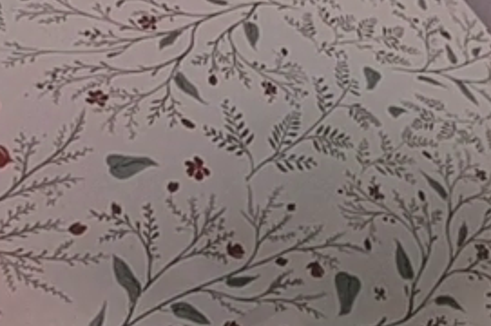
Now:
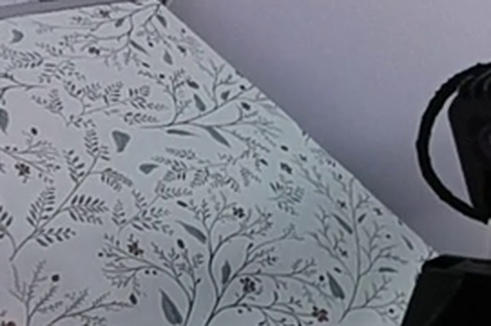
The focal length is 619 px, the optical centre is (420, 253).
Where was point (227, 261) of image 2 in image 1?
[464, 223]
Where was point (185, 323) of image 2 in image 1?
[416, 279]
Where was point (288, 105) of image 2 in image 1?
out of view
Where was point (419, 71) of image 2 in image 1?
out of view
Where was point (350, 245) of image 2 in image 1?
out of view
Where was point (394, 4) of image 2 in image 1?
out of view
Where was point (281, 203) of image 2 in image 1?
out of view
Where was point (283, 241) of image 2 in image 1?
out of view
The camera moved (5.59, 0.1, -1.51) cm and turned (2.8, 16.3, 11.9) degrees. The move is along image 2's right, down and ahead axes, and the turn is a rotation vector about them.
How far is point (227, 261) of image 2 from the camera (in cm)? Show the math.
In image 1: (464, 223)
Lens distortion: too large to triangulate
Depth by eye ≈ 51.9 cm
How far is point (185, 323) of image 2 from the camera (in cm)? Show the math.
In image 1: (416, 279)
Lens distortion: too large to triangulate
Depth by eye ≈ 44.2 cm
